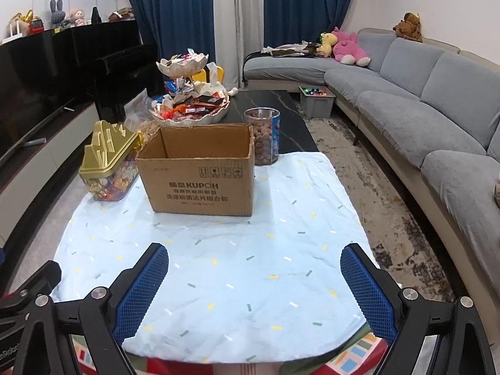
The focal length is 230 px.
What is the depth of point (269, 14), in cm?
224.2
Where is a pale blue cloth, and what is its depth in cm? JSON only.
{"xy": [256, 288], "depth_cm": 36.1}
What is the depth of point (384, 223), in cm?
95.7
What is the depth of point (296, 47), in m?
2.124
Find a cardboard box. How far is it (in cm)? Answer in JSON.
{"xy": [191, 169], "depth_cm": 42.1}
